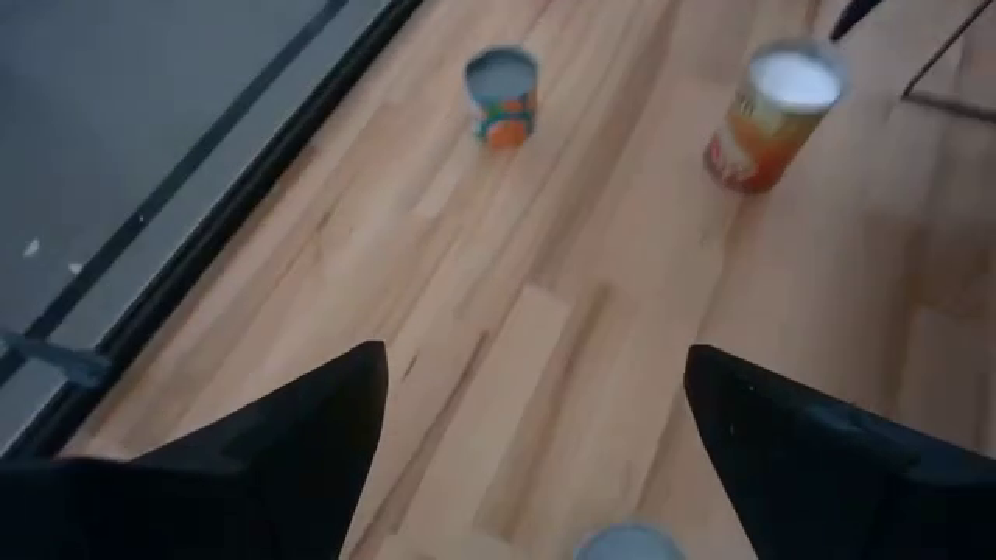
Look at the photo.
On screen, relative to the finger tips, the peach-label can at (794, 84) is higher.
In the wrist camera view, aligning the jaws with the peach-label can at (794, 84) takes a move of 196 millimetres to the right and 68 millimetres up.
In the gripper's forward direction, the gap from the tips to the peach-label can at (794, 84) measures 285 millimetres.
